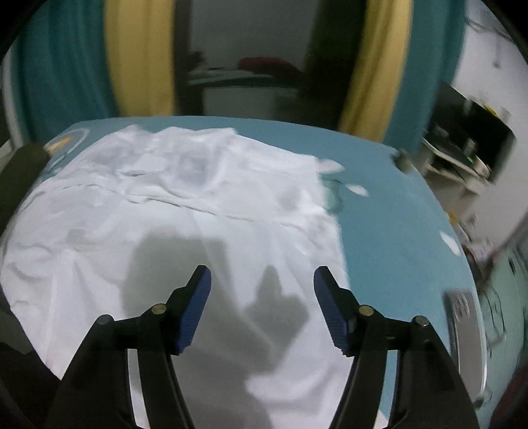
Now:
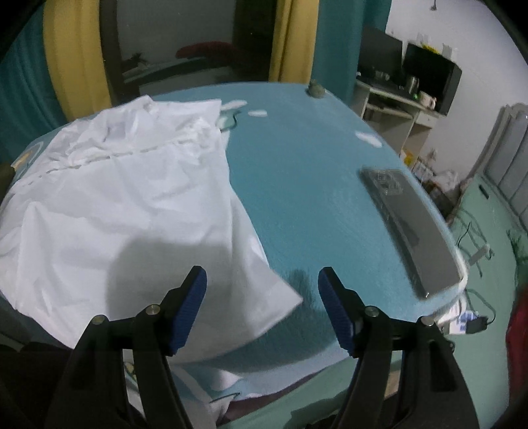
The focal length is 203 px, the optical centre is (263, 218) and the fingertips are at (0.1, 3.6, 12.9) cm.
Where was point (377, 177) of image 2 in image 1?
[456, 302]
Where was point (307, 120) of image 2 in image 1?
[404, 211]
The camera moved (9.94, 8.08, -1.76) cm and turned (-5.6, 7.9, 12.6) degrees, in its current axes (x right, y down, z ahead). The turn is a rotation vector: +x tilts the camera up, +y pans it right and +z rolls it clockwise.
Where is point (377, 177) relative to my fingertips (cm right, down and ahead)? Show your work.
In image 1: (456, 302)
Lens distortion: too large to triangulate
Depth ≈ 19.9 cm
Right of the camera ≈ 12.8 cm
Down from the camera ≈ -4.6 cm
Offset = (right, down, depth) − fingertips = (12.8, -4.6, 19.9) − (0.1, 3.6, 12.9) = (12.7, -8.2, 7.0) cm
If I closed now, would that point be between the fingertips? no
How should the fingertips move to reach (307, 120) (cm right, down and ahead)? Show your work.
In image 1: (404, 211)
Lens distortion: too large to triangulate
Depth ≈ 29.8 cm
Right of the camera ≈ 7.2 cm
Down from the camera ≈ -15.9 cm
Offset = (right, down, depth) − fingertips = (7.2, -15.9, 29.8) − (0.1, 3.6, 12.9) = (7.1, -19.5, 16.9) cm
If I closed now, would that point be between the fingertips? no
